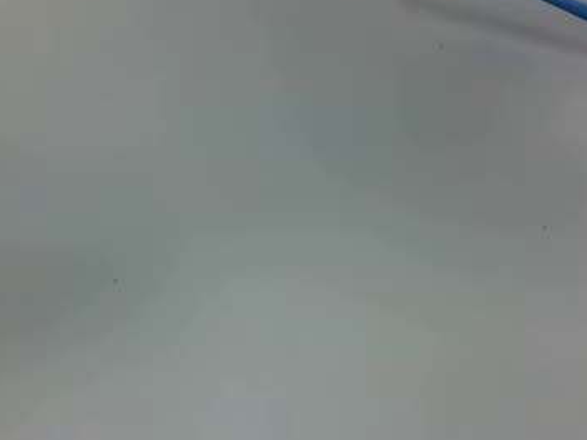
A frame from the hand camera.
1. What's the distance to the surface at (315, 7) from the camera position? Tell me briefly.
Maybe 539 millimetres.
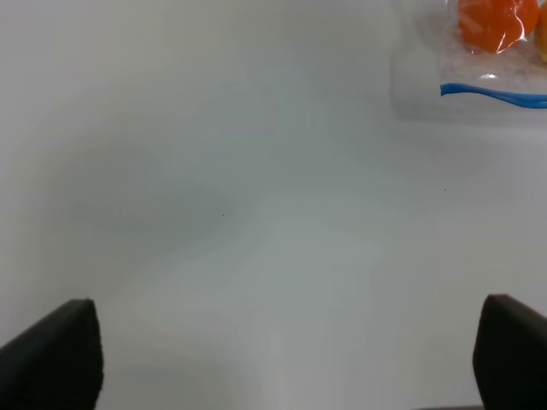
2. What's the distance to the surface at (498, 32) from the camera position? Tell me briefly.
Maybe 507 millimetres.
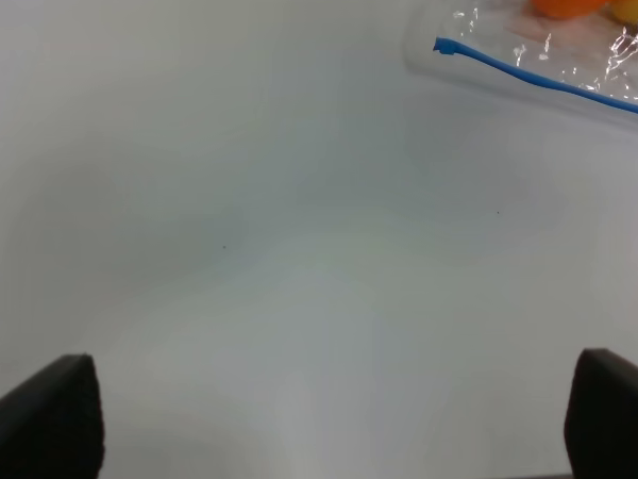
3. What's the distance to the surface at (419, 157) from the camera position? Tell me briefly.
Maybe 499 millimetres.
